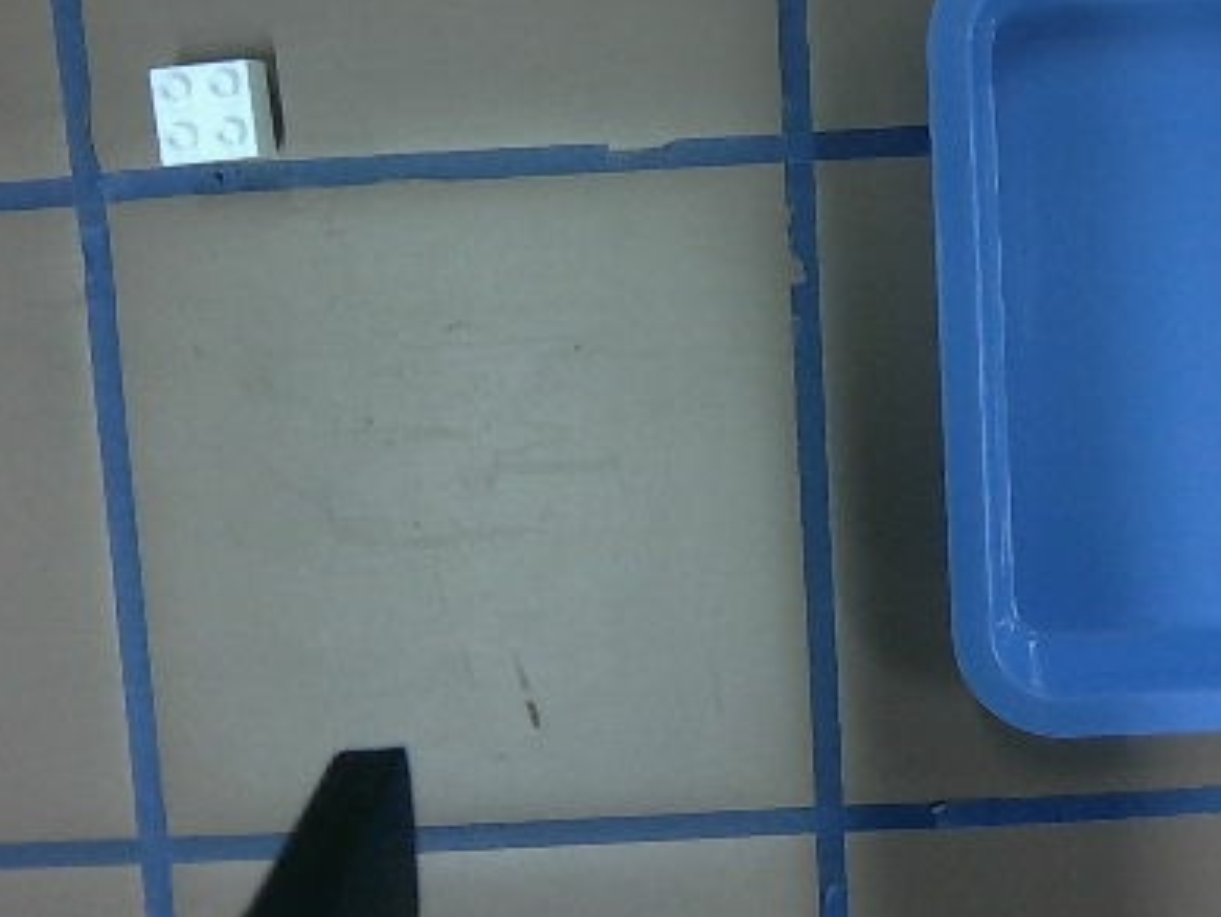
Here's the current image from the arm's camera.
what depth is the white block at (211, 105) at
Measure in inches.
18.6 inches, roughly.
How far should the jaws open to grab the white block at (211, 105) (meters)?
Something like 0.036 meters.
